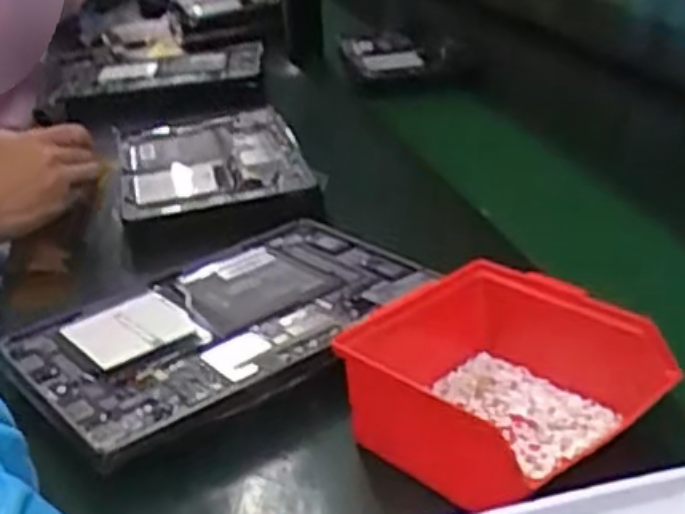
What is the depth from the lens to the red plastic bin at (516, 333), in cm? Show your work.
Edge pixels: (371, 451), (613, 304)
True size across the line of sight ≈ 14.9 cm
Size in the image = √((613 - 371)² + (451 - 304)²) = 283 px
Focal length ≈ 950 px
Distance from the camera = focal length · true size / size in the image = 950 · 14.9 / 283 = 50.0 cm
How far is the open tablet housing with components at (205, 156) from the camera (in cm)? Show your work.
Edge pixels: (120, 180), (299, 146)
True size across the line of sight ≈ 17.8 cm
Size in the image = √((299 - 120)² + (180 - 146)²) = 182 px
Distance from the camera = focal length · true size / size in the image = 950 · 17.8 / 182 = 92.9 cm
